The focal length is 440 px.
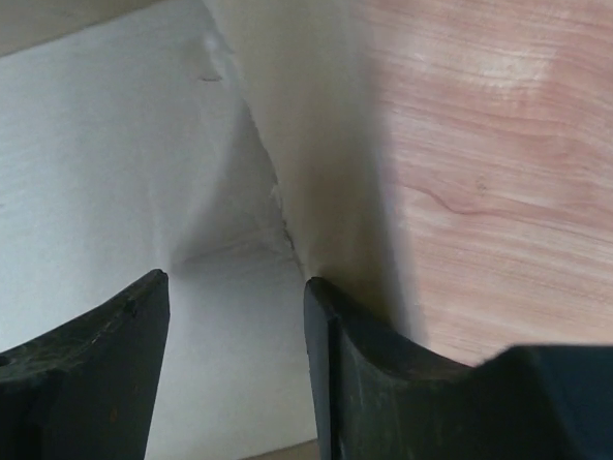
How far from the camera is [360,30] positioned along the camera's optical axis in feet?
0.432

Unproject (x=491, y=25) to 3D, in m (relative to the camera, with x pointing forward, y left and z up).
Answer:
(0.133, -0.052, 0.058)

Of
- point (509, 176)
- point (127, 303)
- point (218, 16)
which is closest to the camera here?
point (127, 303)

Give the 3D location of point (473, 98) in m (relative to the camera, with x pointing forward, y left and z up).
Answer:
(0.141, -0.050, 0.040)

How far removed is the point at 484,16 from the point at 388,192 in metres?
0.058

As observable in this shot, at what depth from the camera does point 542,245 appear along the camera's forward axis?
0.533 ft

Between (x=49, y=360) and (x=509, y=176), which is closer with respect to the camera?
(x=49, y=360)

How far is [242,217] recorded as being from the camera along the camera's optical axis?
155mm

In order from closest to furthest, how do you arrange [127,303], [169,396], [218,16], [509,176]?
[127,303]
[218,16]
[509,176]
[169,396]

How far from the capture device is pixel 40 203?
148 mm

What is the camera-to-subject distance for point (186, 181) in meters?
0.149

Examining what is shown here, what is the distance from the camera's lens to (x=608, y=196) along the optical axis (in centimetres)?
15.5

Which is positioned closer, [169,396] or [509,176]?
[509,176]

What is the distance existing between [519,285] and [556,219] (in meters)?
0.027

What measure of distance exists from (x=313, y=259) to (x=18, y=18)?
0.124 m

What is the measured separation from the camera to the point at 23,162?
5.61 inches

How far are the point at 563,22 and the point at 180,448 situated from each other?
0.693 ft

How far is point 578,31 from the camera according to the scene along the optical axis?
0.134 meters

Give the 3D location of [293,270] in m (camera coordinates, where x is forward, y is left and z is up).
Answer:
(0.164, 0.005, -0.015)

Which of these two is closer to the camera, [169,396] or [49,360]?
[49,360]

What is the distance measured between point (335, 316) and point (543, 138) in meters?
0.094

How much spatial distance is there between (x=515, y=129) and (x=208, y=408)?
0.515 feet

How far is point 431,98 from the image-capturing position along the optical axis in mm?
141
